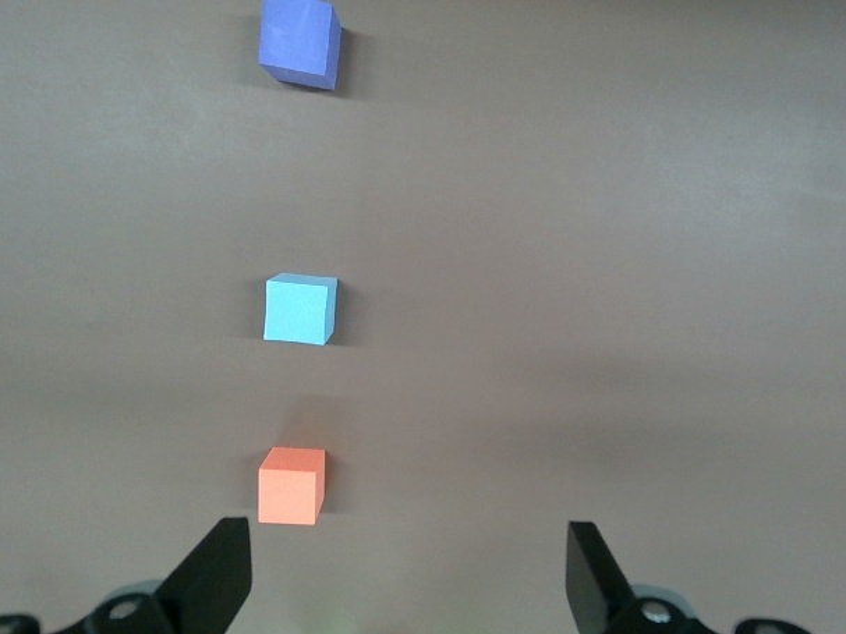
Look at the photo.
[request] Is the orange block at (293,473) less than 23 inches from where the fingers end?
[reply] yes
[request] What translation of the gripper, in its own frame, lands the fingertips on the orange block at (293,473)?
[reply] 6.0 inches left / 5.2 inches down / 15.6 inches forward
